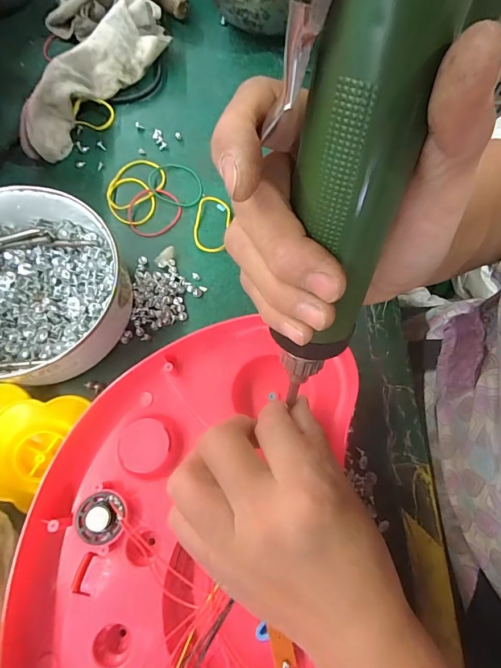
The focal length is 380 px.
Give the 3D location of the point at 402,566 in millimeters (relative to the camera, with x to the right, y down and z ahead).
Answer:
(110, 162, 257)

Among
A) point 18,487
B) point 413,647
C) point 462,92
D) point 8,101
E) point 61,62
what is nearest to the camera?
point 462,92

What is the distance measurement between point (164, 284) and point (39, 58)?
11.59 inches

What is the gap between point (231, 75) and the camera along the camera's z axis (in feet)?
1.329

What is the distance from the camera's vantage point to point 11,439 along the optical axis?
0.272 meters

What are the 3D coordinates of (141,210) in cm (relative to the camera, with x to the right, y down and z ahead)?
(-9.4, -11.2, 35.3)

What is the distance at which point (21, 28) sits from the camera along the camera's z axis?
16.27 inches

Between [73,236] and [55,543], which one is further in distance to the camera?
[73,236]

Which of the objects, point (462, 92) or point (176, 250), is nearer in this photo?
point (462, 92)

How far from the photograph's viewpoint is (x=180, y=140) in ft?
1.237

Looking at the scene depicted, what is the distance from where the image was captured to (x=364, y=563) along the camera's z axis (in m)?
0.165

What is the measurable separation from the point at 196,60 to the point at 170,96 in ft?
0.196

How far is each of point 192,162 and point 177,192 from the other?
37 millimetres

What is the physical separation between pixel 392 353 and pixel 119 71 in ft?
1.243

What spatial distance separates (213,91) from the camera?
40.0 cm

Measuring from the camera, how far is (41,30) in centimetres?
41.6

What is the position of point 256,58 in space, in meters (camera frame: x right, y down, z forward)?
(0.012, -0.303, 0.413)

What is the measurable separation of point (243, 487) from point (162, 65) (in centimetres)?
42.8

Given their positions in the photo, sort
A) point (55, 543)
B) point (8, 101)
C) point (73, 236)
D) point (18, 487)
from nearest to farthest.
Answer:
point (55, 543) → point (18, 487) → point (73, 236) → point (8, 101)

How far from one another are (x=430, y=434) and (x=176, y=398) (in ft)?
0.660

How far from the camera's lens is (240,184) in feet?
0.379

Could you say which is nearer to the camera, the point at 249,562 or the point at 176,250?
the point at 249,562

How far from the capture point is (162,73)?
0.401 m
